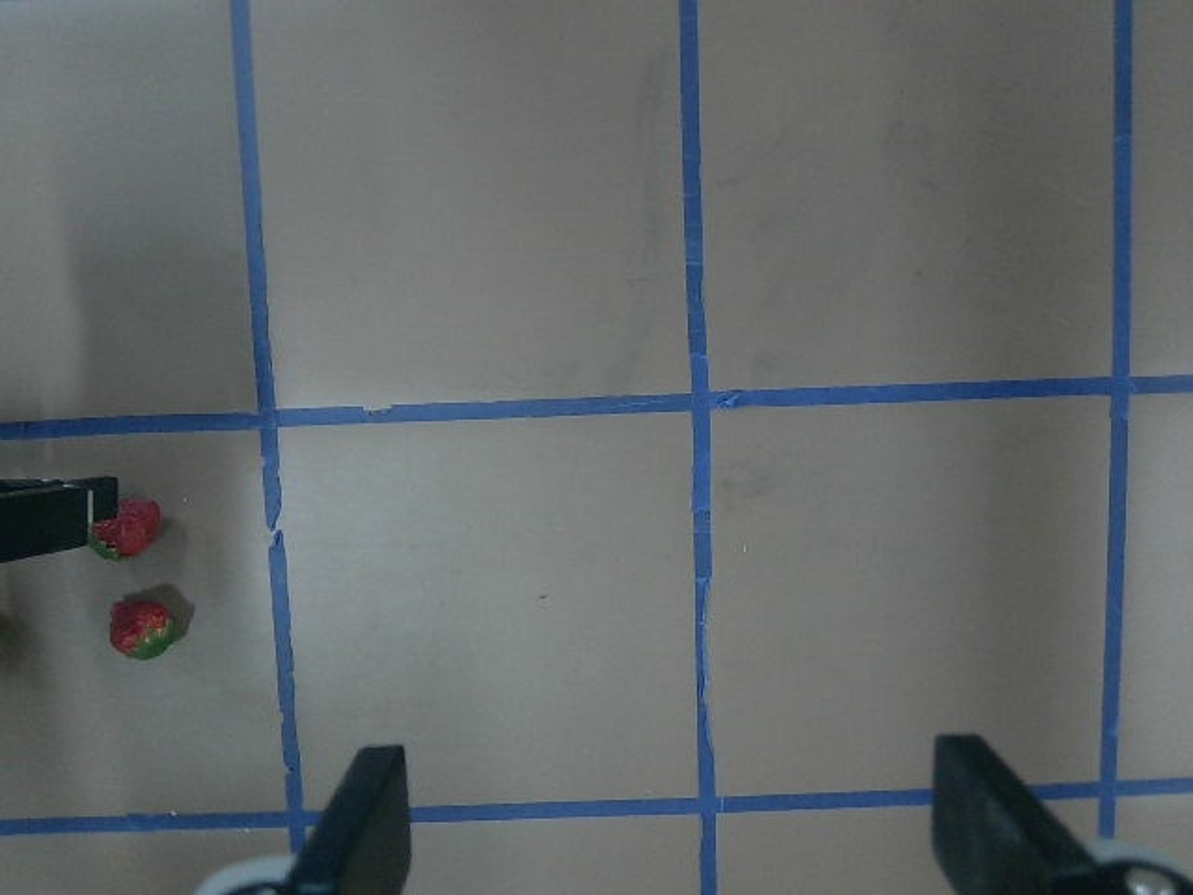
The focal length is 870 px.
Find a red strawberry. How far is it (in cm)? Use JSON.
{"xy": [122, 536], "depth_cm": 46.3}
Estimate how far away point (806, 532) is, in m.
0.493
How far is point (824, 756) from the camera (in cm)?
50.6
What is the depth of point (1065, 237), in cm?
47.6
